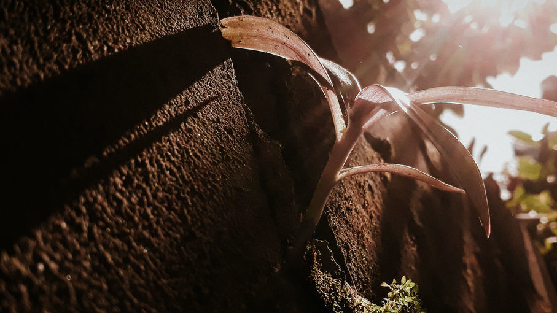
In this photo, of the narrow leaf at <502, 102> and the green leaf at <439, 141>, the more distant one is the narrow leaf.
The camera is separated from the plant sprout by 16 cm.
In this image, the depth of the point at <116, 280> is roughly 11 cm.
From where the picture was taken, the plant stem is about 17 cm away.
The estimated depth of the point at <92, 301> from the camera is 11 cm.
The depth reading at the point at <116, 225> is 12 cm.
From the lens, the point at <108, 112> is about 12 cm away.
